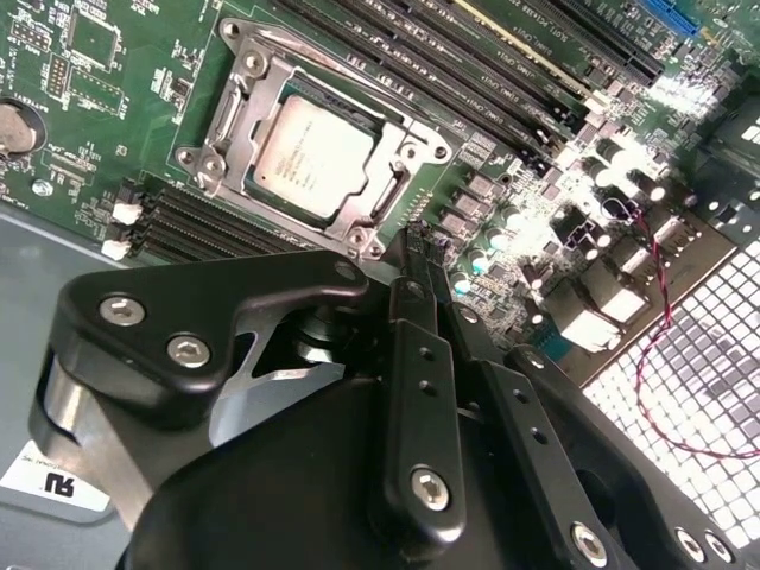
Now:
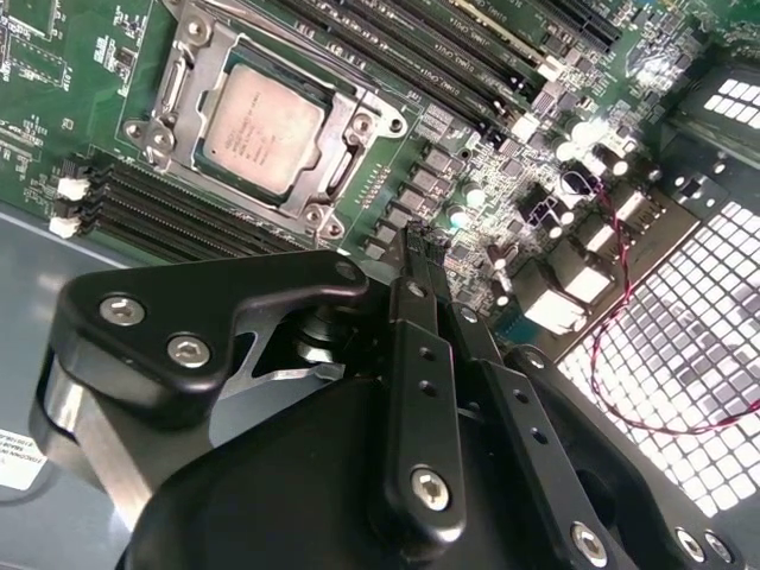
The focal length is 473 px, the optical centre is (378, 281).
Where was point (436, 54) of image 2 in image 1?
[482, 85]
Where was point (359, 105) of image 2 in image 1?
[407, 133]
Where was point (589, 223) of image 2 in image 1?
[623, 245]
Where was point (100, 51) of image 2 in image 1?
[157, 82]
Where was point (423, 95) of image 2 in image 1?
[468, 124]
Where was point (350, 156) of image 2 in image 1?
[396, 181]
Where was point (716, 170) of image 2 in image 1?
[752, 197]
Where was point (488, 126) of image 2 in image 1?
[531, 154]
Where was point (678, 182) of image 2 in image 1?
[712, 206]
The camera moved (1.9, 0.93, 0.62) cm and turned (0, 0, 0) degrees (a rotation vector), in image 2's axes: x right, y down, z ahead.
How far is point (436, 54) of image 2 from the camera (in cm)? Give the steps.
Match in image 1: (482, 85)
Lens distortion: small
Without the rotation = (482, 85) rotated by (0, 0, 0) degrees = (482, 85)
Parallax in x = 482 - 436 = 46 px
Pixels from centre = 482 - 378 = 104 px
Depth = (focal length * move right - pixels from centre * move ahead) / parallax = (473 * 1.9 - 104 * 0.62) / 46 = (898.7 - 64.48) / 46 = 834.22 / 46 = 18.1 cm
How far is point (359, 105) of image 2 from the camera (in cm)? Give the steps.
Match in image 1: (407, 133)
Lens distortion: small
Without the rotation = (407, 133) rotated by (0, 0, 0) degrees = (407, 133)
Parallax in x = 407 - 359 = 48 px
Pixels from centre = 407 - 378 = 29 px
Depth = (focal length * move right - pixels from centre * move ahead) / parallax = (473 * 1.9 - 29 * 0.62) / 48 = (898.7 - 17.98) / 48 = 880.72 / 48 = 18.3 cm
